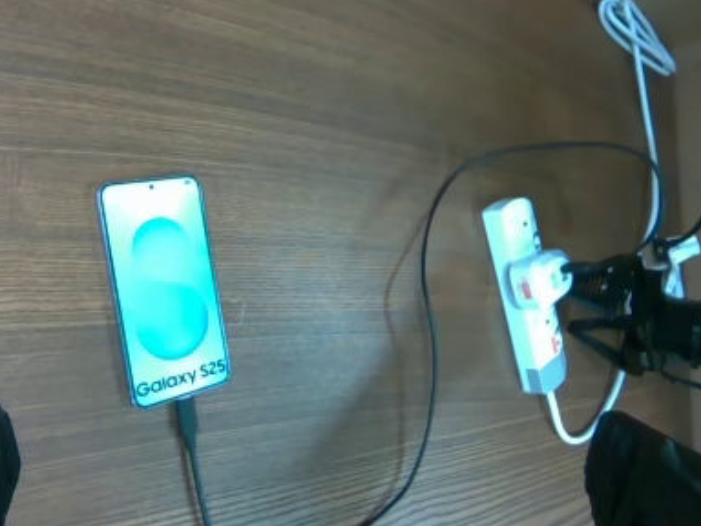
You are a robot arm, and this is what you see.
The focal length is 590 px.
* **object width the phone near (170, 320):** 66 millimetres.
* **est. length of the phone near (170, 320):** 142 millimetres.
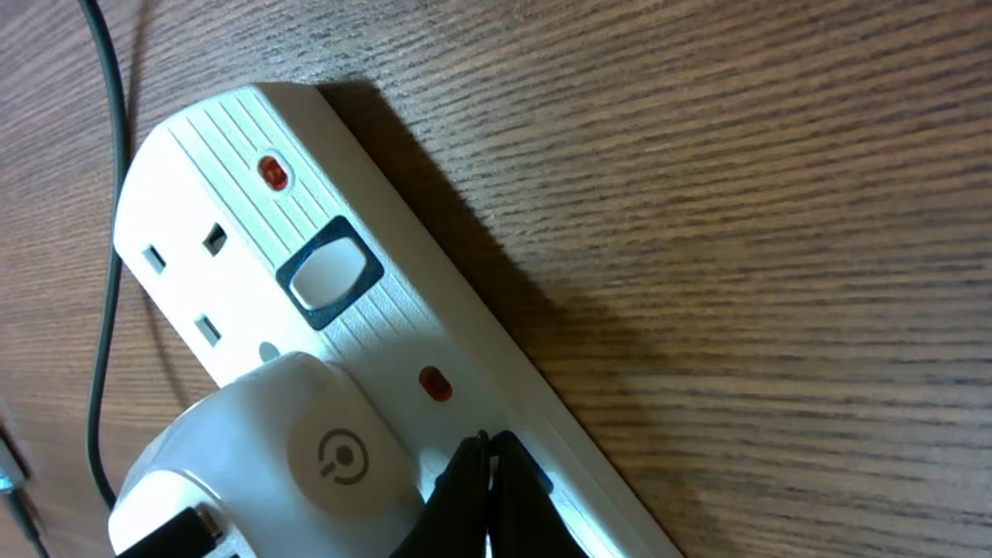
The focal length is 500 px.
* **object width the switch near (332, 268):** 11 millimetres.
